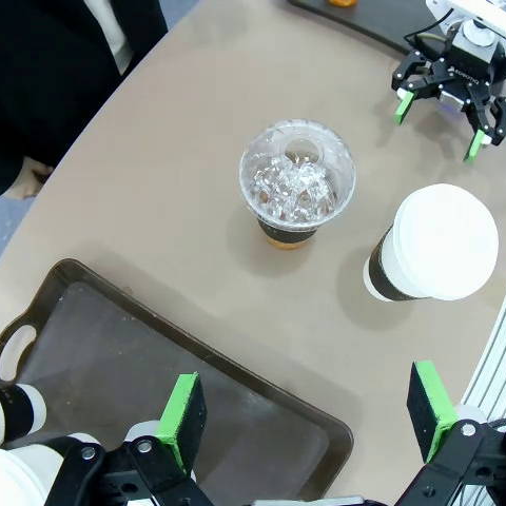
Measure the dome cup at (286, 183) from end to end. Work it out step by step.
Real size ≈ 8.9 cm
Endpoints: (252, 211), (342, 140)
Size in the image = sqrt((342 - 252)^2 + (211 - 140)^2) = 115 px
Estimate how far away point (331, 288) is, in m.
0.419
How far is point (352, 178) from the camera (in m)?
0.283
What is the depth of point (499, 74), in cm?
36.9
